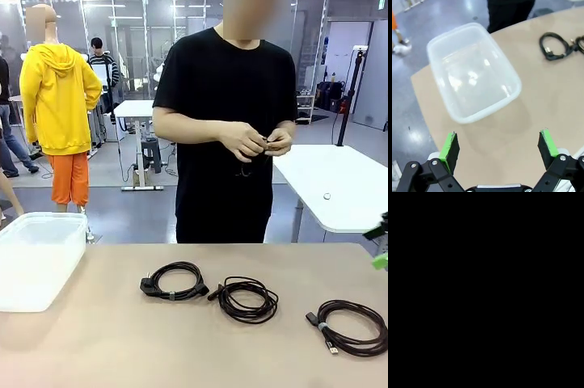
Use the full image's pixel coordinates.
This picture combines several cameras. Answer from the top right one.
Operator: How far is it from the spot at pixel (462, 162) over to the spot at pixel (489, 111)?
[a] 196 centimeters
[b] 20 centimeters
[c] 92 centimeters
[d] 43 centimeters
Robot: b
Operator: Now determine: the spot at pixel (466, 126) or the spot at pixel (396, 173), which is farther from the camera?
[a] the spot at pixel (466, 126)
[b] the spot at pixel (396, 173)
Robot: b
Operator: Using depth, how far is the spot at pixel (396, 173) from the spot at pixel (556, 87)?
[a] 80 centimeters
[b] 336 centimeters
[c] 164 centimeters
Robot: c
Operator: Can you see whether the spot at pixel (462, 162) or the spot at pixel (556, 87) is farther from the camera?
[a] the spot at pixel (556, 87)
[b] the spot at pixel (462, 162)
Robot: a
Operator: For this image, determine the depth of the spot at pixel (408, 92).
[a] 75 centimeters
[b] 36 centimeters
[c] 156 centimeters
[d] 328 centimeters
Robot: c
